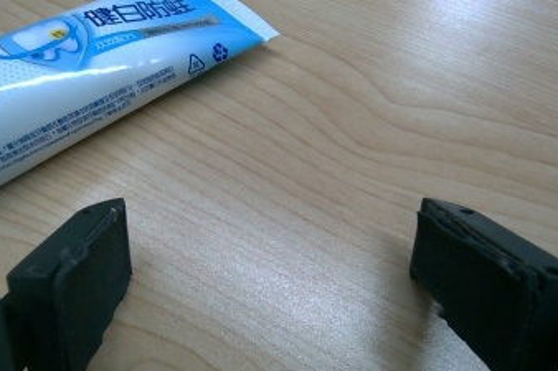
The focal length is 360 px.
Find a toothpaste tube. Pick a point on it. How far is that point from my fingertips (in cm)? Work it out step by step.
Where the fingertips would meet: pixel (267, 218), depth ≈ 11.2 cm
Toothpaste tube: pixel (4, 103), depth ≈ 10.0 cm
Forward = object depth - fingertip depth = 10.0 - 11.2 = -1.2 cm
Right of the fingertips ≈ -7.4 cm
Down from the fingertips ≈ -3.3 cm
Distance = √(forward² + right² + down²) = √((-1.2)² + (-7.4)² + (-3.3)²) = 8.2 cm
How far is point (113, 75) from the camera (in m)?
0.113
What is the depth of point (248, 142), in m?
0.125
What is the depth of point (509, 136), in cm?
12.6
